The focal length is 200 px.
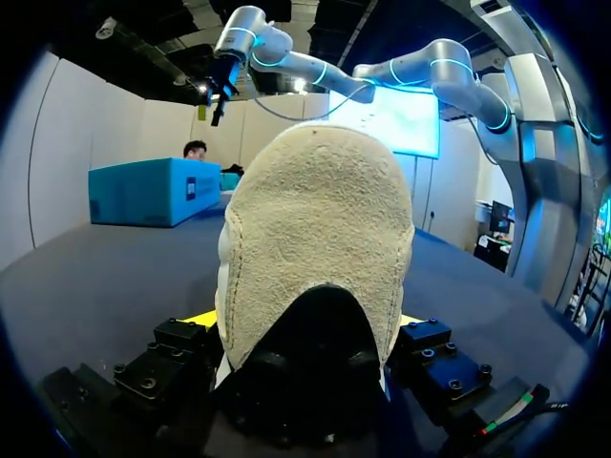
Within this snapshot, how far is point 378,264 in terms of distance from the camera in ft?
0.189

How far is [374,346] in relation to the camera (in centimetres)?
5.2

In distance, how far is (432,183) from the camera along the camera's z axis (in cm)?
207.8

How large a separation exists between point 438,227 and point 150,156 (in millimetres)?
3750

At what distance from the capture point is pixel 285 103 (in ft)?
6.705

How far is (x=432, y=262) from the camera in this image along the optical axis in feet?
0.940

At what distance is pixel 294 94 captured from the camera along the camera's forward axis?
1.986 meters

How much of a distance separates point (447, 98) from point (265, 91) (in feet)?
16.217

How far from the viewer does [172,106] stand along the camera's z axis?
184.2 cm

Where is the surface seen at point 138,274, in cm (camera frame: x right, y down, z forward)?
(-18.7, 4.6, 16.9)

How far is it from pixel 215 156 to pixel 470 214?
3556 mm

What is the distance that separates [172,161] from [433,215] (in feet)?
8.233

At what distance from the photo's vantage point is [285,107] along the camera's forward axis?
2.057 metres

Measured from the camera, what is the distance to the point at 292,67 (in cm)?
47.1

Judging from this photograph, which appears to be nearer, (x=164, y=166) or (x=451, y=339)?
(x=451, y=339)

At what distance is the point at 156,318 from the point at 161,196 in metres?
0.298

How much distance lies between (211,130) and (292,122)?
3.721 ft

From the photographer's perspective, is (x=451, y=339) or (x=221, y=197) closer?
(x=451, y=339)

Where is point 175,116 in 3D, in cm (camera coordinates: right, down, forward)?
(-170.5, -155.0, 194.5)

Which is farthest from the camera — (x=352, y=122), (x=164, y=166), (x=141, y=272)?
(x=352, y=122)

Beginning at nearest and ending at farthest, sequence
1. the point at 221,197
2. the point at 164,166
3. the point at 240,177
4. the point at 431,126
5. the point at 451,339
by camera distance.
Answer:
the point at 451,339, the point at 164,166, the point at 221,197, the point at 431,126, the point at 240,177

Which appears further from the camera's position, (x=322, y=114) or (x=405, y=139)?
(x=322, y=114)

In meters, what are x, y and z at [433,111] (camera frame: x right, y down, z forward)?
(1.083, -1.019, 1.188)
